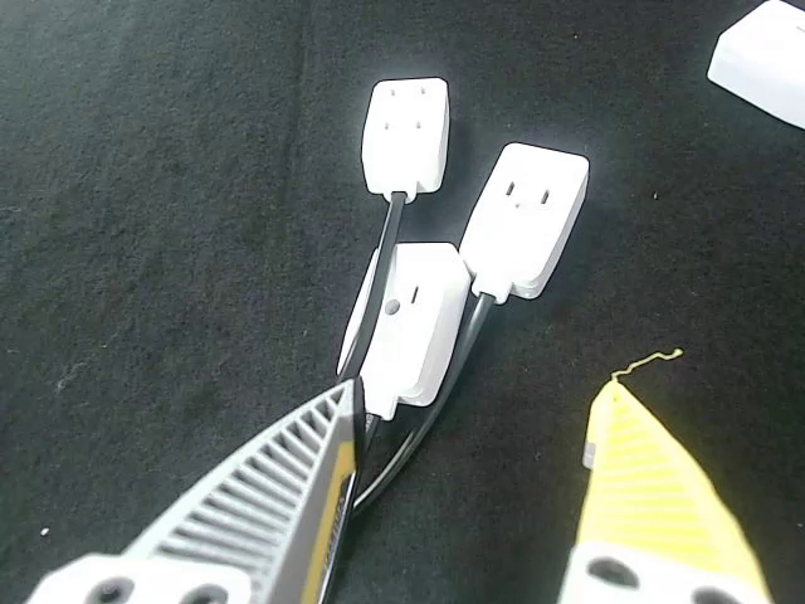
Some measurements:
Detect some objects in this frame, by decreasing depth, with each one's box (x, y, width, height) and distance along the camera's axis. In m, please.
- white power outlet: [362, 78, 87, 125], 0.206 m
- white power outlet: [460, 143, 129, 160], 0.181 m
- white power outlet: [338, 243, 131, 177], 0.163 m
- black electrical cord: [336, 193, 72, 191], 0.154 m

